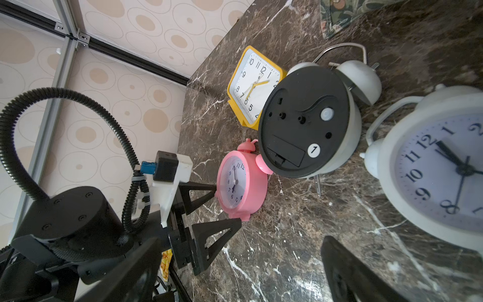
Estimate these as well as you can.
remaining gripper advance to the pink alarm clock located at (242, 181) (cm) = 18
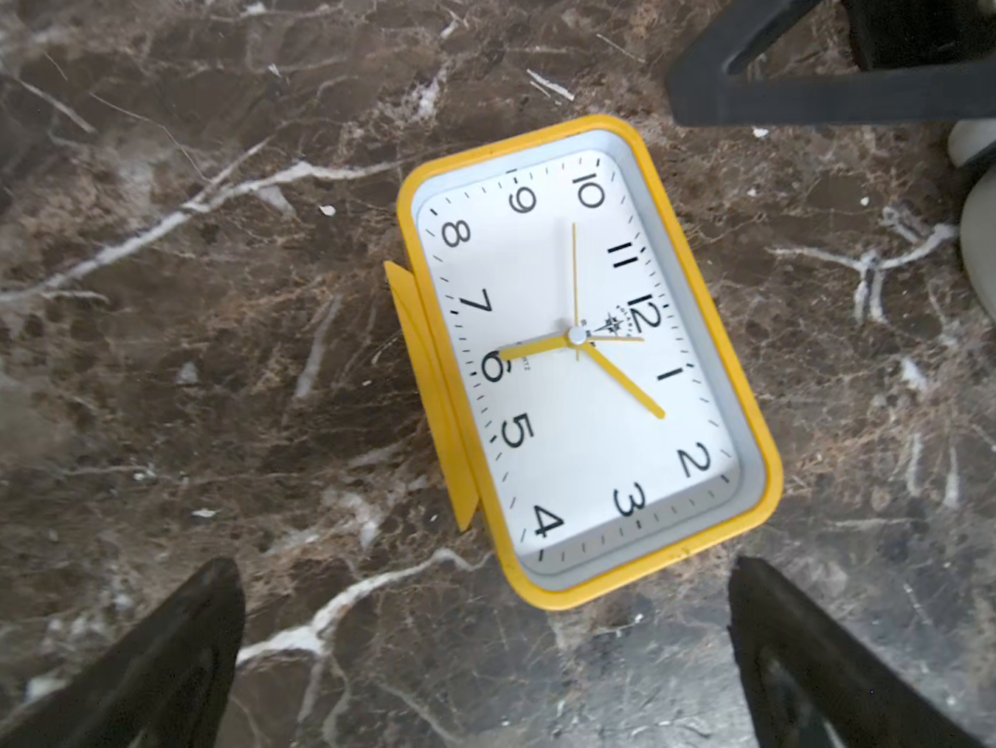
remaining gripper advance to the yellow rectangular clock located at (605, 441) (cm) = 7
